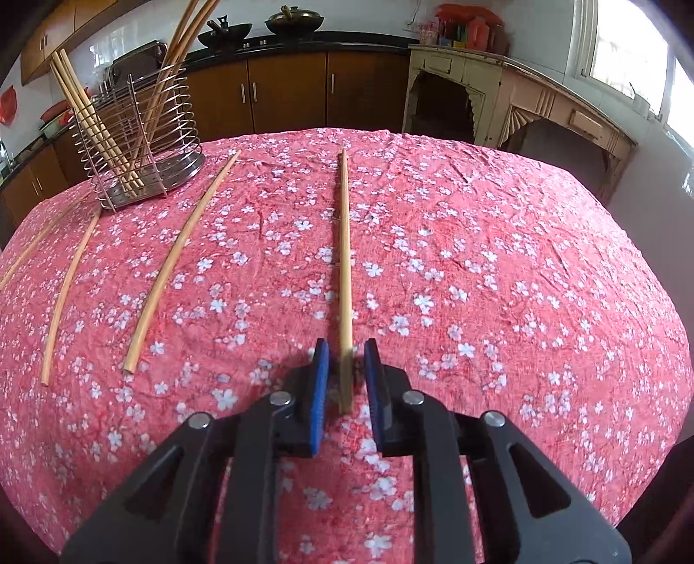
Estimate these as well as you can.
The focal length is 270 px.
Can you tell how far point (266,83) is from the camera? Approximately 95.5 cm
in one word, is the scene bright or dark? bright
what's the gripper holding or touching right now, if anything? nothing clearly gripped, a chopstick is between its jaws
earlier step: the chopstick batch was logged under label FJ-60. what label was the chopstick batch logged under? FJ-60
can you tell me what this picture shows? a black gripper reaches over a table with a pink floral cloth, where wooden chopsticks lie near a wire basket holding more of them, with kitchen cabinets behind.
